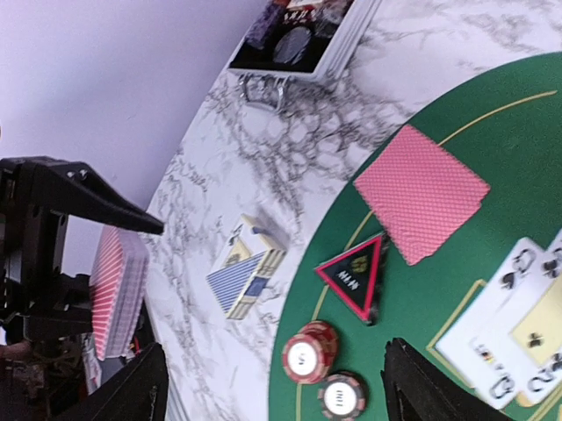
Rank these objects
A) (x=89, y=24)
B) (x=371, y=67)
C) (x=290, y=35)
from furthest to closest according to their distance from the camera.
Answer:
1. (x=89, y=24)
2. (x=290, y=35)
3. (x=371, y=67)

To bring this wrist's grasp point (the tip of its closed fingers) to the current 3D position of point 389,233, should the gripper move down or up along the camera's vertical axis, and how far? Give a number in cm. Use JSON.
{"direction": "up", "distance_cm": 3.3}

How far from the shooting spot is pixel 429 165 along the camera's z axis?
0.200 metres

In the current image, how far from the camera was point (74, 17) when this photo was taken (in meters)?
0.367

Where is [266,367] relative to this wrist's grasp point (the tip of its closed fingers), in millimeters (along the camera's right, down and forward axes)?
(-8, 99, 165)

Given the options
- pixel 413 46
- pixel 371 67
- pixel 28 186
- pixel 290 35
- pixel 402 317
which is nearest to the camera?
pixel 28 186

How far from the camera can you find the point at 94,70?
439 mm

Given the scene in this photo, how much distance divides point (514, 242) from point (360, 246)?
110 millimetres

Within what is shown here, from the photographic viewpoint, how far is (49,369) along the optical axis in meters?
2.098

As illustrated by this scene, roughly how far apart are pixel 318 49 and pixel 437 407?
34.2cm

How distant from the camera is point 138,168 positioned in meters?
0.586

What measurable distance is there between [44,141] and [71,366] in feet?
9.428

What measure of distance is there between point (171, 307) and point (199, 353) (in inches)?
4.06

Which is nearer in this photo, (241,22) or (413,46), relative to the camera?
(413,46)

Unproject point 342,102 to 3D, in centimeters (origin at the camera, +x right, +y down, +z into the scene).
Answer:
(6.8, -10.6, 28.3)

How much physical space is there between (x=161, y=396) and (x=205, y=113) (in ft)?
1.627

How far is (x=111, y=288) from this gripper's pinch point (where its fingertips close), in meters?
0.084

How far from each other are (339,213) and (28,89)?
558mm

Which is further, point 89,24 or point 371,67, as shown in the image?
point 89,24

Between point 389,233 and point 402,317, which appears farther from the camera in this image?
point 389,233

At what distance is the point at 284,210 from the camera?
30.1 centimetres

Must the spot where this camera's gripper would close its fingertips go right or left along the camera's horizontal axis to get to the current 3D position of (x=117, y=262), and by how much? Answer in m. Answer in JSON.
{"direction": "left", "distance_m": 0.075}

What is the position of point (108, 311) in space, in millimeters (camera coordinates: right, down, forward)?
(-78, 49, 123)

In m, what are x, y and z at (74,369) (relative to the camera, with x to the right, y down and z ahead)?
(-1.967, 1.591, 2.241)

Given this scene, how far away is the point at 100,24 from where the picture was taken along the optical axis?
1.306 feet

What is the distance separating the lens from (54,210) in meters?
0.129

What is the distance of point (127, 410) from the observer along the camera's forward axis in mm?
62
